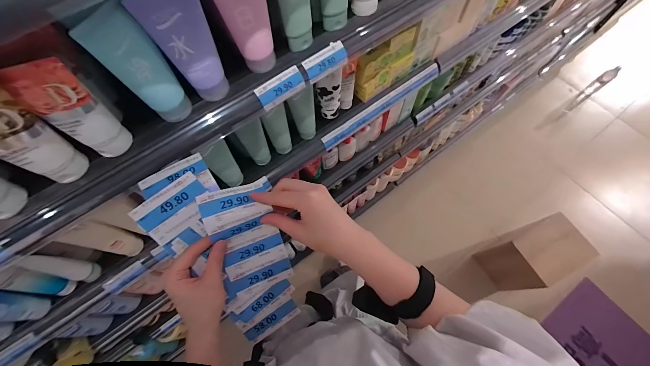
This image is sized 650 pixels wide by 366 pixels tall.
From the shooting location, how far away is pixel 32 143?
12.47 inches

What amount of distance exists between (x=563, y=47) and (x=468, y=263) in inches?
53.18

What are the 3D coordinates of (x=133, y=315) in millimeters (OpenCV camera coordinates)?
(-535, 372, 776)

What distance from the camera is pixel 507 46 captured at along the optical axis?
3.615 ft

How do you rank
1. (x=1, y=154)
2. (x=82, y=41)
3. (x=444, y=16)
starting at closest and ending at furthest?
(x=82, y=41) → (x=1, y=154) → (x=444, y=16)

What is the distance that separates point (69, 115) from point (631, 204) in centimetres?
232.8

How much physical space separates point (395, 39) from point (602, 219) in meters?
1.71

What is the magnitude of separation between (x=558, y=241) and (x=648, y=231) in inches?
33.33

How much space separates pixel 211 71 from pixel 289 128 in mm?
273

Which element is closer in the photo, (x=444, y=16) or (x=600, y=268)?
(x=444, y=16)

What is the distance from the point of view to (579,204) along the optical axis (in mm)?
1583

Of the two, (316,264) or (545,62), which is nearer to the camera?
(316,264)

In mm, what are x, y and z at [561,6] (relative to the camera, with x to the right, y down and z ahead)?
(968, -721, 1136)

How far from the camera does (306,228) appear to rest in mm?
313

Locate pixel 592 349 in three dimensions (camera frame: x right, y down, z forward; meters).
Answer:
(1.162, 0.723, 1.206)

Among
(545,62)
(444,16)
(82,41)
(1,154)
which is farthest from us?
(545,62)

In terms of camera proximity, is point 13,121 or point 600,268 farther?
point 600,268

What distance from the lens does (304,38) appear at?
438 mm

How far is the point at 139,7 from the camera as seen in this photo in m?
0.30

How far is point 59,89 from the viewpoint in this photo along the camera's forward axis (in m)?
0.30

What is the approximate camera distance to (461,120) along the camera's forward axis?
1.42m

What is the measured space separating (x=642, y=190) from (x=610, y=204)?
0.17m

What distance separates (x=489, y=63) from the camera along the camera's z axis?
110.4 cm
